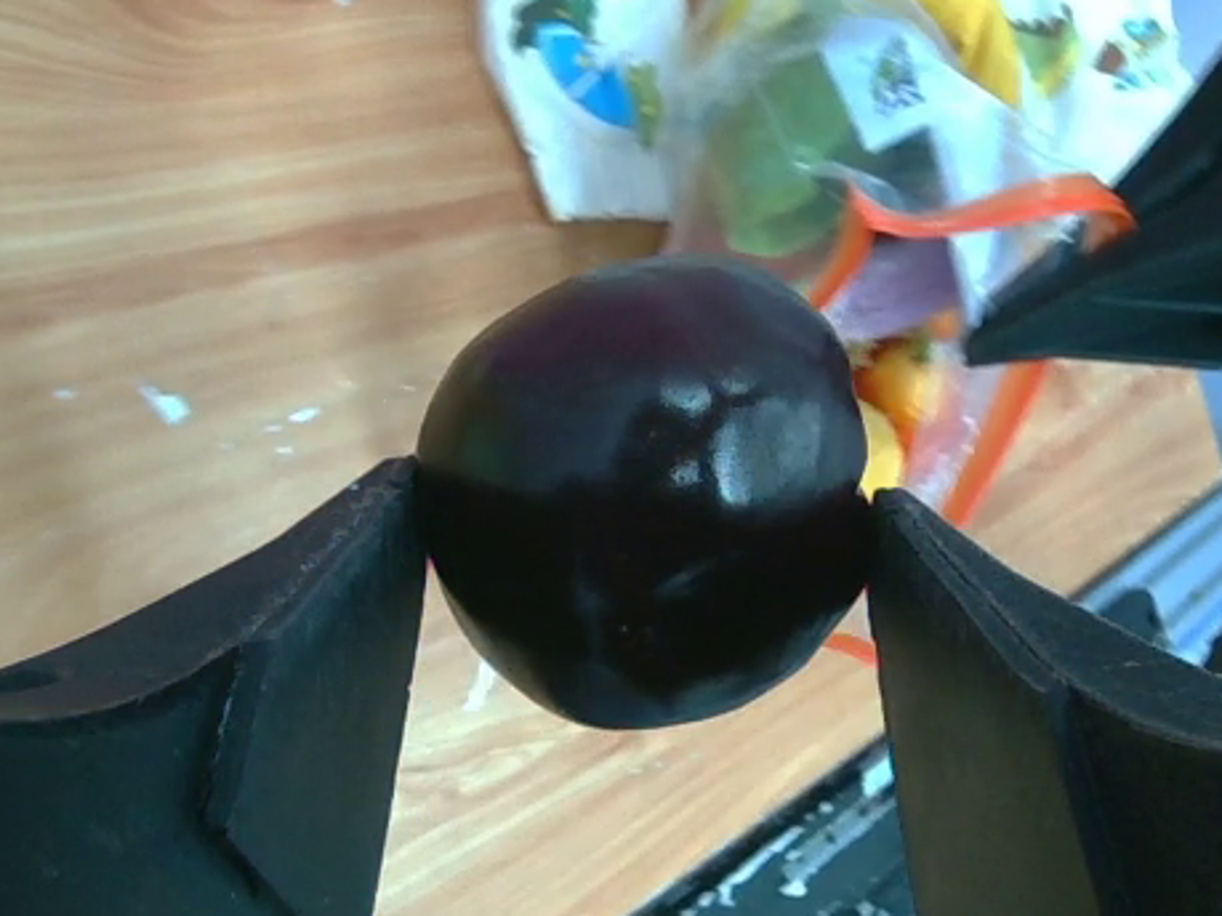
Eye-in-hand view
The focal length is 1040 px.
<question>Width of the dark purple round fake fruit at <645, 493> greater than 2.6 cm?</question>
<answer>yes</answer>
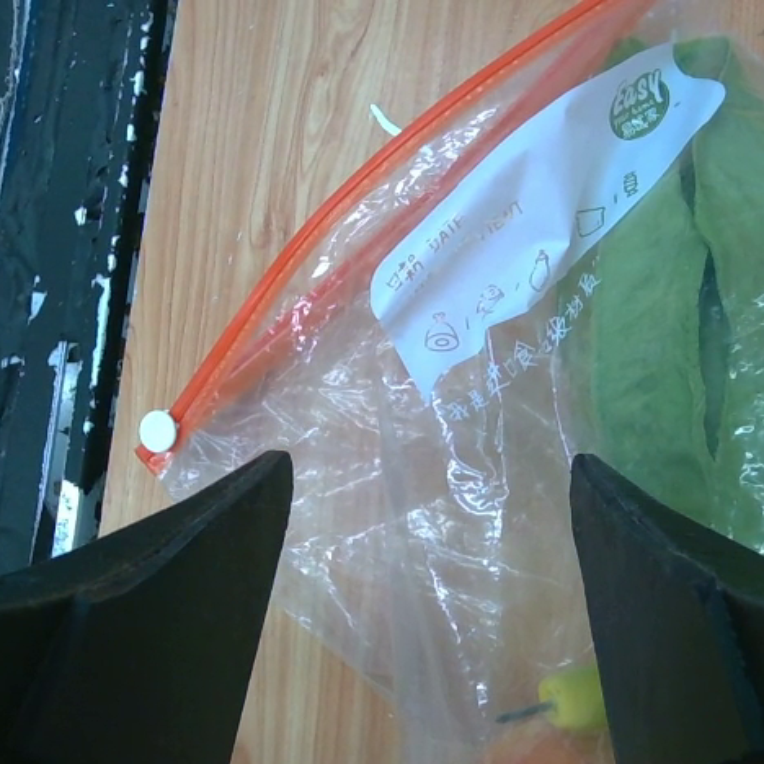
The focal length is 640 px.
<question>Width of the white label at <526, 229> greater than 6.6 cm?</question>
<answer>no</answer>
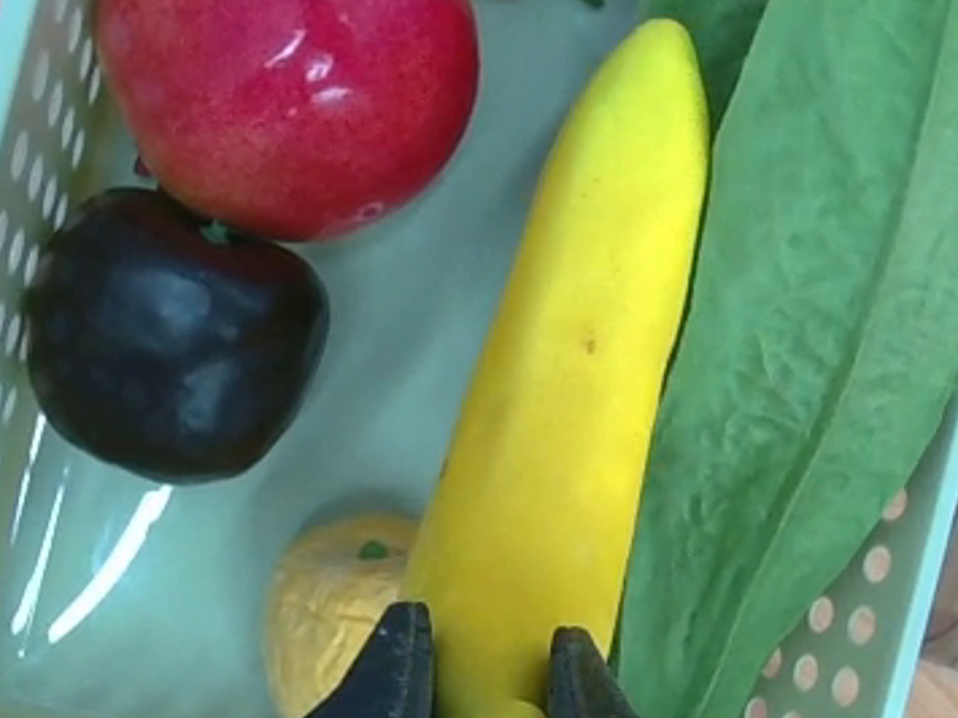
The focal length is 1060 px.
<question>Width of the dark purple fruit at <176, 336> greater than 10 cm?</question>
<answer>no</answer>
